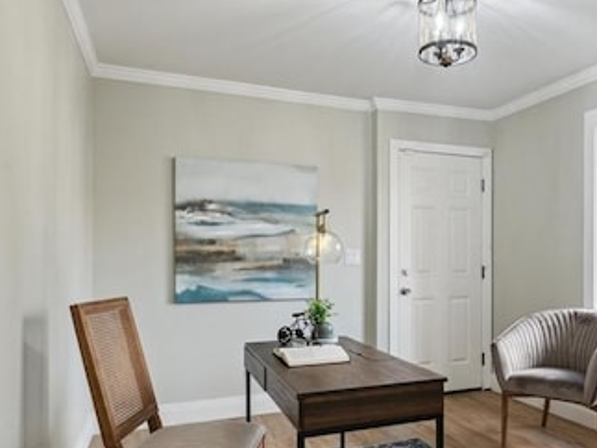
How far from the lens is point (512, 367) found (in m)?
3.21

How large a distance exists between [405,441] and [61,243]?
7.41 feet

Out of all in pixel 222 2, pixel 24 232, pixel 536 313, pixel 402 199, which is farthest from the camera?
pixel 402 199

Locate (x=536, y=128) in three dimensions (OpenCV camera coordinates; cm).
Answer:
(189, -75, 413)

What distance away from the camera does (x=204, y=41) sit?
3486 millimetres

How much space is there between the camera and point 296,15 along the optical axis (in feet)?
9.96

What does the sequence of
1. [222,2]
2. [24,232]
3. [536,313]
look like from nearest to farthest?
[24,232], [222,2], [536,313]

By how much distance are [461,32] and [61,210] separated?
1991 millimetres

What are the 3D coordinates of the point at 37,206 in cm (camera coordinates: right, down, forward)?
(-95, -5, 228)

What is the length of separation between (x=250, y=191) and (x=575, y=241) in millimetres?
2388

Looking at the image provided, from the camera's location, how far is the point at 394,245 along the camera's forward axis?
441cm

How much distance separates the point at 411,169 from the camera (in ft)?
14.8

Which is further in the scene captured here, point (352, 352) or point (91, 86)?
point (91, 86)

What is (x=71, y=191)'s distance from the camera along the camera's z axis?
3069 mm

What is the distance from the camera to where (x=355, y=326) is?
4.34m

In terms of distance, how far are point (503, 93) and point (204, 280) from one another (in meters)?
2.68

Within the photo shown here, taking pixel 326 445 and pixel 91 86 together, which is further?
pixel 91 86

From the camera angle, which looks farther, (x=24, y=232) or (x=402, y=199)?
(x=402, y=199)

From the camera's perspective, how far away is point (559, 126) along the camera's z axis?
12.7 ft

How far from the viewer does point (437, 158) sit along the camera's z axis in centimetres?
459

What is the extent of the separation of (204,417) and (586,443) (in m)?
2.63

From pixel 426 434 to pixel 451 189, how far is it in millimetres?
2093

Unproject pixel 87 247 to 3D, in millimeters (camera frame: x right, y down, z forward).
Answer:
(-1290, 163, 3750)
